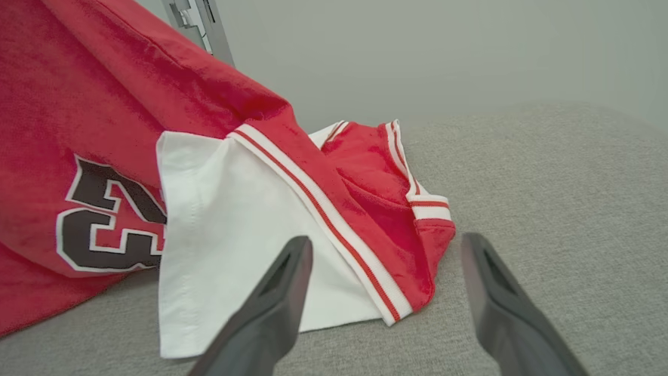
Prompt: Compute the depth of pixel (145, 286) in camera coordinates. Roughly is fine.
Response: Looks like 0.25 m.

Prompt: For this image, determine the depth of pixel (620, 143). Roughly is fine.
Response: It's 0.32 m away.

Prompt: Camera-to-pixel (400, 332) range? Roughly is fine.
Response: Roughly 0.19 m.

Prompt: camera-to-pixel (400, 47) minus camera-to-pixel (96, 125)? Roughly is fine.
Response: My estimate is 0.42 m.

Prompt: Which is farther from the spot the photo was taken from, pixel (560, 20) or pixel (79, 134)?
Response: Farther: pixel (560, 20)

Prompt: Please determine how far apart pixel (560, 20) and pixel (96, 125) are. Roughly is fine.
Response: roughly 0.72 m

